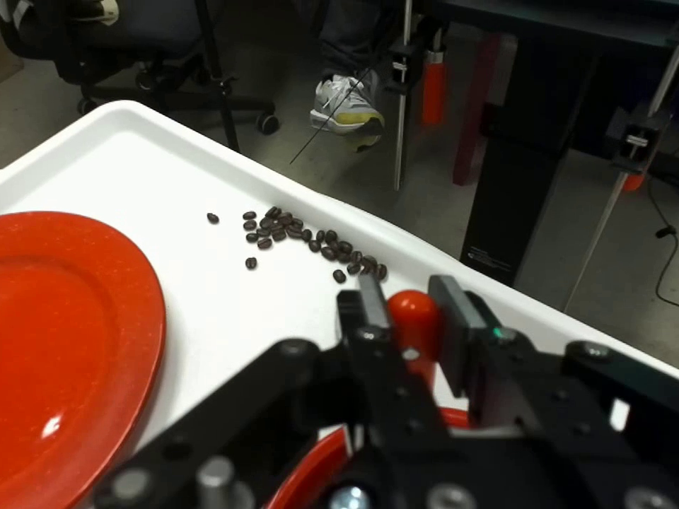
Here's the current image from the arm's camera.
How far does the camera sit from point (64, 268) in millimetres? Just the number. 366
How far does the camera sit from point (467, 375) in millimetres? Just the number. 141
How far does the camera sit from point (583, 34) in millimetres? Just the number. 404
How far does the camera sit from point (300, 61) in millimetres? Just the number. 1942
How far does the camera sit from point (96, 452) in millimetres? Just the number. 271
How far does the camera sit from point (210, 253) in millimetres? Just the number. 386
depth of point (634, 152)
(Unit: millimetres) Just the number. 417
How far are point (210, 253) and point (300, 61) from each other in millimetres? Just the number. 1718
